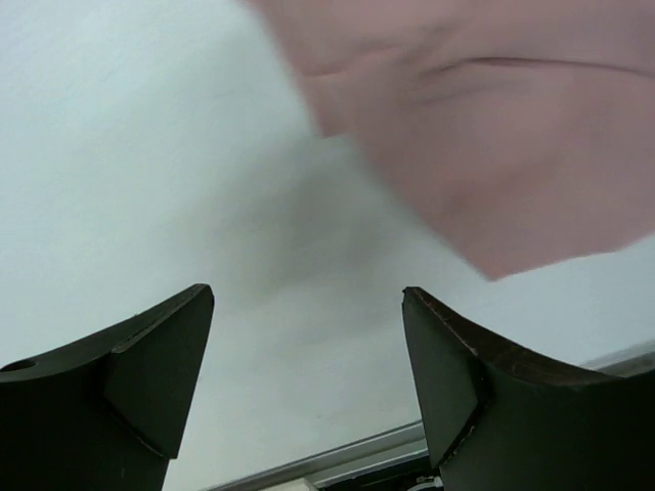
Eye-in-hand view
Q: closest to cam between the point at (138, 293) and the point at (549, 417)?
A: the point at (549, 417)
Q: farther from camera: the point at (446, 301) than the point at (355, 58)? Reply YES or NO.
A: YES
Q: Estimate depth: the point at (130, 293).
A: 27.1 centimeters
